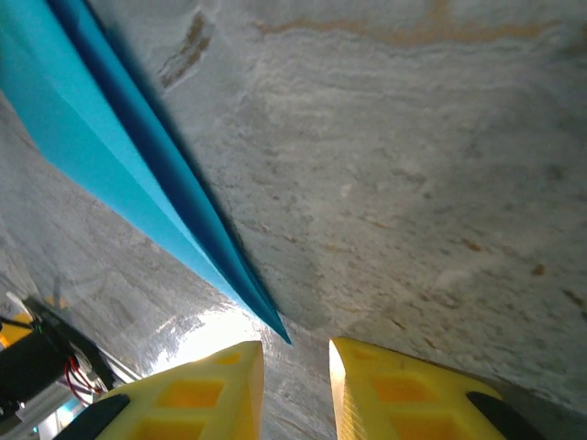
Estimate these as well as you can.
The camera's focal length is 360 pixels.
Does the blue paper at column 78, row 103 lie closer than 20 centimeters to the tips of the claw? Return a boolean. true
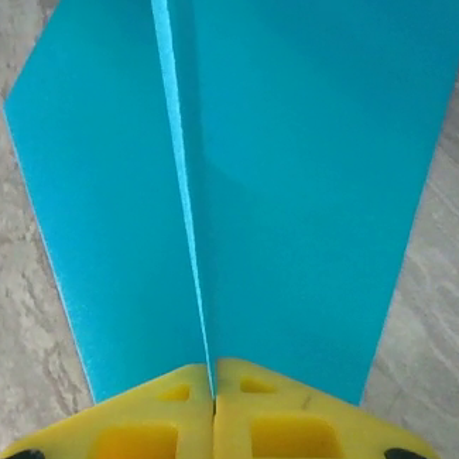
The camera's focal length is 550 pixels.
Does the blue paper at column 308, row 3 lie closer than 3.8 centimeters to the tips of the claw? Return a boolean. false
